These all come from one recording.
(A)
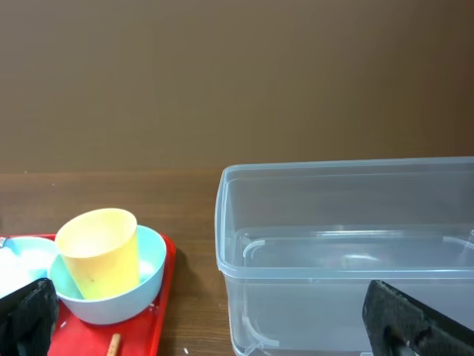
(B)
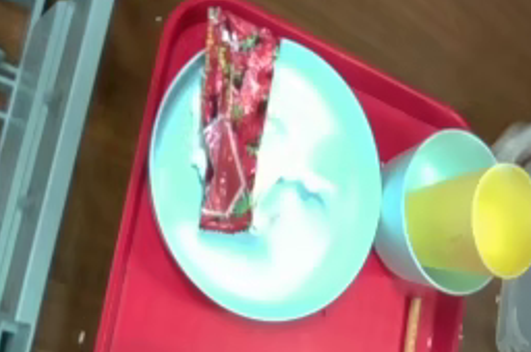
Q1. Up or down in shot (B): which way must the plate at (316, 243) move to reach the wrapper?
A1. up

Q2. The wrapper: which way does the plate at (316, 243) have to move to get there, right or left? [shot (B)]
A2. left

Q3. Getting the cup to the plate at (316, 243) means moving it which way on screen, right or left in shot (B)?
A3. left

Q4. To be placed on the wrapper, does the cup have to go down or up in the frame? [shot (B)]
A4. up

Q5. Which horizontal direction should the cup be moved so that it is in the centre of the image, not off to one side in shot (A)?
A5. right

